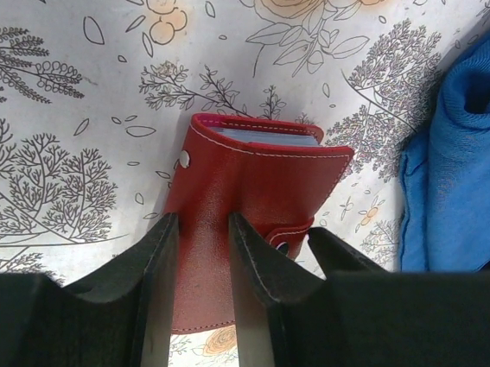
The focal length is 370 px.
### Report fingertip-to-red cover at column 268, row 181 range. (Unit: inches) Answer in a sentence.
The fingertips are 1.1 inches from the red cover.

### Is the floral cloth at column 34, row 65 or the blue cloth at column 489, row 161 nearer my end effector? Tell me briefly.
Nearer: the floral cloth

